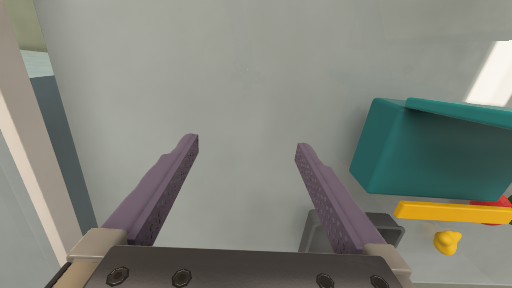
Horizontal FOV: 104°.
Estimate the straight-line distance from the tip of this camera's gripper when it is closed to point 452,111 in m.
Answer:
0.234

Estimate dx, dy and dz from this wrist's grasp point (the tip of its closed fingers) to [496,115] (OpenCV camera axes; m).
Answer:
(0.226, -0.029, 0.016)

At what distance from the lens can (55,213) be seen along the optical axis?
0.412 meters

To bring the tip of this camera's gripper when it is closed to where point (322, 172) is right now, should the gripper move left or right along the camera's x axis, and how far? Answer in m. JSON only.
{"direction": "right", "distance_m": 0.048}

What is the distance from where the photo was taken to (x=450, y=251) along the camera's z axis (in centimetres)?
50.2

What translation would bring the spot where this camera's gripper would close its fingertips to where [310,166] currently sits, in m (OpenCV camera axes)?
(0.043, 0.012, -0.035)

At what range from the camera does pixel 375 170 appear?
0.341 metres

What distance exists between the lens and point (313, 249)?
0.523 m

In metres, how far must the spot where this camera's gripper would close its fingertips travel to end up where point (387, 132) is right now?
0.264

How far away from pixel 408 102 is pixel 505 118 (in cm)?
11.2

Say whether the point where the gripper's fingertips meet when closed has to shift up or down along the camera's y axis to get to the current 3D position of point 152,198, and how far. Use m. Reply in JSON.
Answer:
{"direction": "down", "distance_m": 0.021}

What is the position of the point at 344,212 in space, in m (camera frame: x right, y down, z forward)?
(0.041, 0.032, 0.094)

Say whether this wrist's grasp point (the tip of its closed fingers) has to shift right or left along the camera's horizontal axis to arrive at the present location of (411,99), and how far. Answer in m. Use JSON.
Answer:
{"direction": "right", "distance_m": 0.222}

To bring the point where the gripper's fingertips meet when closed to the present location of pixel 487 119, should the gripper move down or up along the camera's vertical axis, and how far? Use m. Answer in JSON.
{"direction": "up", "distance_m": 0.026}

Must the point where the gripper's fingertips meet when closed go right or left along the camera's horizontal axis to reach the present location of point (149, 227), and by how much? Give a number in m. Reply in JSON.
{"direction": "left", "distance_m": 0.037}

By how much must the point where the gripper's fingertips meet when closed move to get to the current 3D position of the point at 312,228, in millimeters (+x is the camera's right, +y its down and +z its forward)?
(127, 177, 260)

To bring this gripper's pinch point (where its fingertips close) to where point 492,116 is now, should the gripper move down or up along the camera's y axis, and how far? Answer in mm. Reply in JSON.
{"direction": "up", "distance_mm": 28}

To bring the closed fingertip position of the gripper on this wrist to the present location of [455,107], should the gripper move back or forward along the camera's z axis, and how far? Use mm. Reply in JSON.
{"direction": "forward", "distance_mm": 52}
